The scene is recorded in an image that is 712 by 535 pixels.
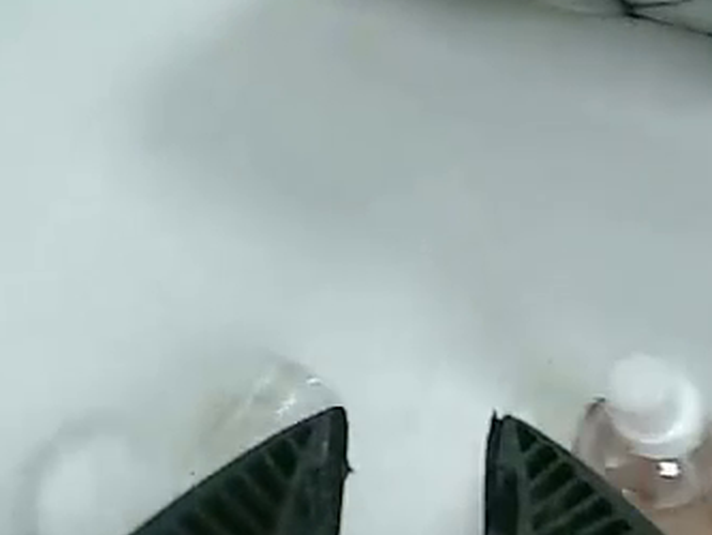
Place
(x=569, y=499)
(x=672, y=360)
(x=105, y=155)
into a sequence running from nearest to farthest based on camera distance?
(x=569, y=499)
(x=672, y=360)
(x=105, y=155)

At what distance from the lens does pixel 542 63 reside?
17.61 inches

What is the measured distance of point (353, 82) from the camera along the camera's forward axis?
1.579 feet

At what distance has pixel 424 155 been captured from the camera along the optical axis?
44.6 centimetres

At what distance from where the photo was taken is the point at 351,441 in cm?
38.9

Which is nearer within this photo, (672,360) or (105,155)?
(672,360)

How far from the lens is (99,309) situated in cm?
45.5

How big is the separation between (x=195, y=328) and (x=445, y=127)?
0.15 m

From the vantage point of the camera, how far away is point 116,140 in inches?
20.13

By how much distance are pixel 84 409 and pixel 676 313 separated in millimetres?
254

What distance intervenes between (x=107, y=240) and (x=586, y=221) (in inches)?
9.03

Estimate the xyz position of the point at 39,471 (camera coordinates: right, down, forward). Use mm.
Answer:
(-132, 86, 413)

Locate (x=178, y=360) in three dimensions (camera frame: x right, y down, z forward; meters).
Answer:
(-0.078, 0.041, 0.430)

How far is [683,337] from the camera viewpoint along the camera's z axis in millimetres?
367

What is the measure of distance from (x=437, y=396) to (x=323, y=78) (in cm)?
18.4

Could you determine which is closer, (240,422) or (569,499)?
(569,499)

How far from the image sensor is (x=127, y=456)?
1.337ft

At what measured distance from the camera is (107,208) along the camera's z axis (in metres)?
0.49

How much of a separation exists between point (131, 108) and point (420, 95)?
0.519 feet

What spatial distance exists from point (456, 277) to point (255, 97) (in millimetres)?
155

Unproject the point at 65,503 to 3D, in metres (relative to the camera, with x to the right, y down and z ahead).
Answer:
(-0.119, 0.097, 0.402)

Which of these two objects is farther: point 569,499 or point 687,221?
point 687,221

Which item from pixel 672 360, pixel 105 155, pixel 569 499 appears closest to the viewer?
pixel 569 499
